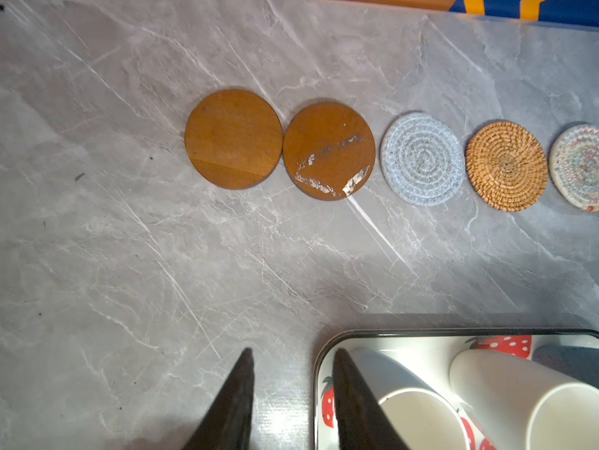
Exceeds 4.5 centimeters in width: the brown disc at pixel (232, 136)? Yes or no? Yes.
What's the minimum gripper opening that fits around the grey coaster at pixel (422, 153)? 10.7 centimeters.
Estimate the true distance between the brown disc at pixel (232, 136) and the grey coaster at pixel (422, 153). 22.6 centimeters.
